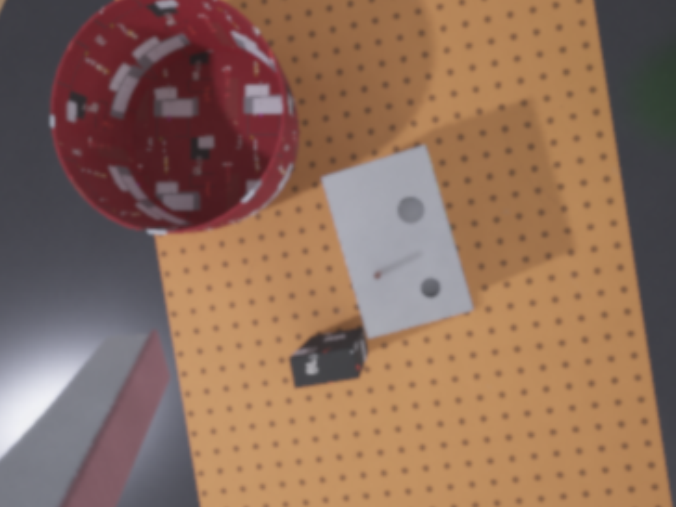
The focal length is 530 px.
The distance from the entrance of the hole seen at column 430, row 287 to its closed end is 0.02 meters.
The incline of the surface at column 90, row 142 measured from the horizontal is 85°.
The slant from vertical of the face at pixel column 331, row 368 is 90°.
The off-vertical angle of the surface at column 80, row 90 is 3°.
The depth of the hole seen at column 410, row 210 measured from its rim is 0.02 meters.
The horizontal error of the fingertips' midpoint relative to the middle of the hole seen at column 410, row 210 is 0.03 meters.
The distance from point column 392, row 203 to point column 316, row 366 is 0.11 meters.
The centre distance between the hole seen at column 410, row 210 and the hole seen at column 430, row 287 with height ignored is 0.05 meters.
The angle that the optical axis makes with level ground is 82°.
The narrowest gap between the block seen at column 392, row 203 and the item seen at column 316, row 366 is 0.01 meters.
